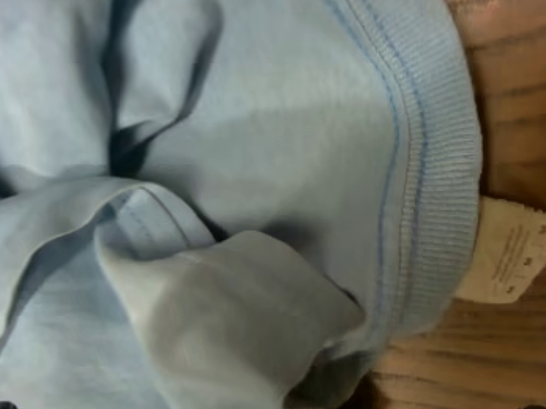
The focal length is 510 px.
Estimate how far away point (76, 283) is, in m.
0.156
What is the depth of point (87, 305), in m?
0.157
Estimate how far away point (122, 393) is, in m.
0.158
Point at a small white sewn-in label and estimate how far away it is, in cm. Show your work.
Position in the image: (508, 255)
Edge pixels: (500, 303), (526, 205)
Apparent span = √((526 - 500)² + (303 - 205)²) = 101 px
Actual span ≈ 2.7 cm
Distance from the camera = focal length × actual span / apparent span = 510 × 2.7 / 101 = 13.6 cm
